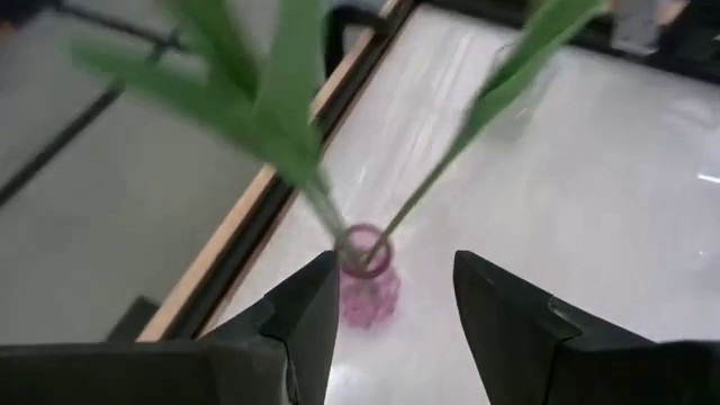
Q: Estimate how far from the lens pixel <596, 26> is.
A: 0.51m.
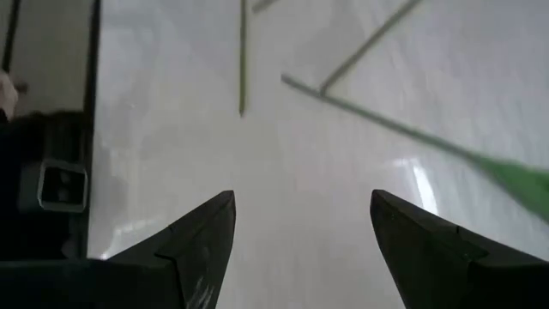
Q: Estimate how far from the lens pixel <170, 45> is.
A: 0.32m.
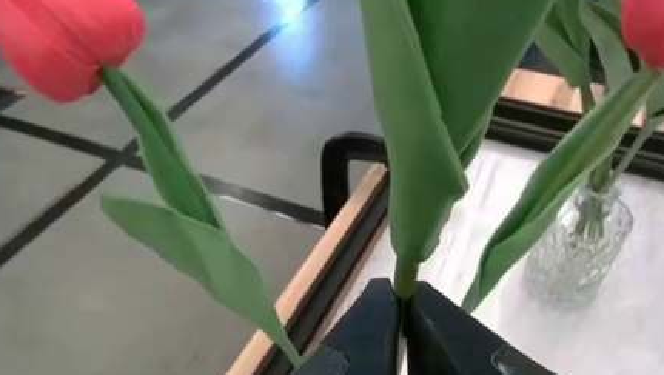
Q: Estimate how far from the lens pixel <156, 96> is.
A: 2.33m.
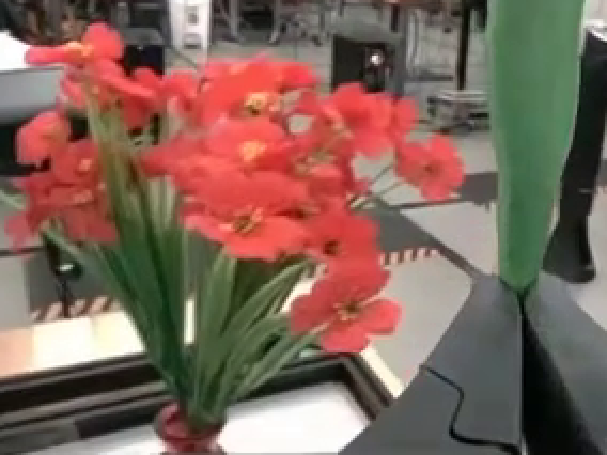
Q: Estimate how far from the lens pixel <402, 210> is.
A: 3.33m.
